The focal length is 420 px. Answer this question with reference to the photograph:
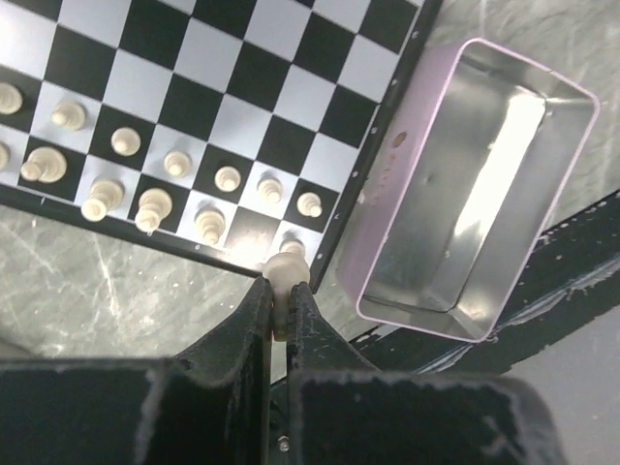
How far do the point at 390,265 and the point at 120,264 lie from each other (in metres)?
0.20

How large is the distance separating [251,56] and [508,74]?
0.18 meters

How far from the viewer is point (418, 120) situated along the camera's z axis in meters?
0.27

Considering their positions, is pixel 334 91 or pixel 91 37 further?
pixel 334 91

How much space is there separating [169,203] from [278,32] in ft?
0.41

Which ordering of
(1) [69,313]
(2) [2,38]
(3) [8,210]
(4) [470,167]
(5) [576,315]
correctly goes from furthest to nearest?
1. (5) [576,315]
2. (4) [470,167]
3. (1) [69,313]
4. (3) [8,210]
5. (2) [2,38]

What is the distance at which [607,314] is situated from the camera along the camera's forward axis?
40.8cm

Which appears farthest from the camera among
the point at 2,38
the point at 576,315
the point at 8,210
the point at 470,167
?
the point at 576,315

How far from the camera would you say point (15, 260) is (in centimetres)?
26.9

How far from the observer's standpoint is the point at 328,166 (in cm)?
28.3

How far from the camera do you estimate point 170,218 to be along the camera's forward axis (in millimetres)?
269

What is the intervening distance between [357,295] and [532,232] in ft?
0.45

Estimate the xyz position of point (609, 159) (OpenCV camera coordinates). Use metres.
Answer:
(0.254, -0.062, 0.356)

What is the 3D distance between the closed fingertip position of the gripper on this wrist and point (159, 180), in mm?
149

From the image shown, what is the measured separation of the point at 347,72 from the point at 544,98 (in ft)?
0.53

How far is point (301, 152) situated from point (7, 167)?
17.4 centimetres

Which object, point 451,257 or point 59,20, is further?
point 451,257

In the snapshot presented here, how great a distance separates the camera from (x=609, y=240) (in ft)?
1.25

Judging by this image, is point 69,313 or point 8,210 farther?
point 69,313

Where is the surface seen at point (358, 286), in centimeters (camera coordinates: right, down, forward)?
(3.3, 3.6, 28.4)

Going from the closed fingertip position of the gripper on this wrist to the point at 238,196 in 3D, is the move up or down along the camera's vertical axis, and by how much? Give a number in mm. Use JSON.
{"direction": "up", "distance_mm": 42}

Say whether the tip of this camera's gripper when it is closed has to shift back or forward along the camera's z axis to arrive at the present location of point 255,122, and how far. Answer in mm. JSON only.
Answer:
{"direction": "forward", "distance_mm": 113}

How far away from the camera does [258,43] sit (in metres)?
0.25

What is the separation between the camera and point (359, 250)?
297mm

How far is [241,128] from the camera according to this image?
26.2 centimetres

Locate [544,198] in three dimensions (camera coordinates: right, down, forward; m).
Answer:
(0.168, -0.025, 0.301)

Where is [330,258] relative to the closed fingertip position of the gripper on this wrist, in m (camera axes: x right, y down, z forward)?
(0.024, 0.000, 0.156)
